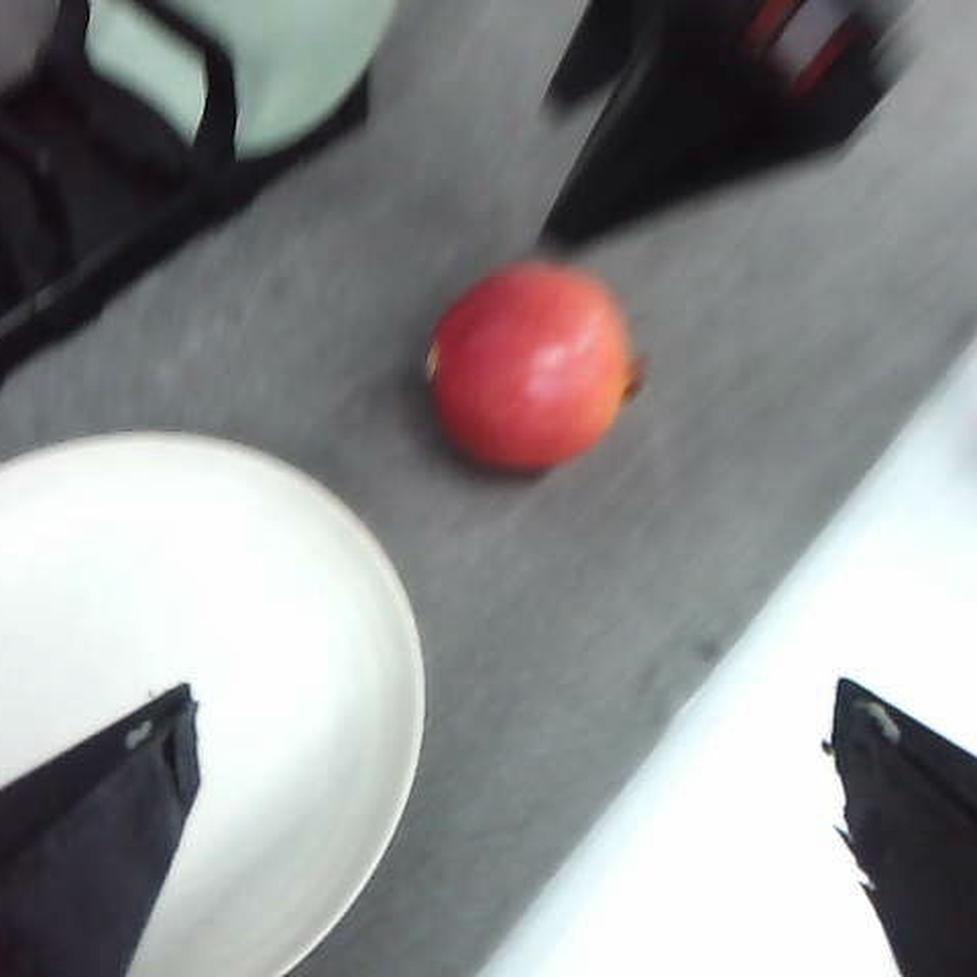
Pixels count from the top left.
Width of the red fruit near (534, 371) greater than 4 cm?
=> yes
i need the depth for the white plate near (104, 570)
=> 35.0 cm
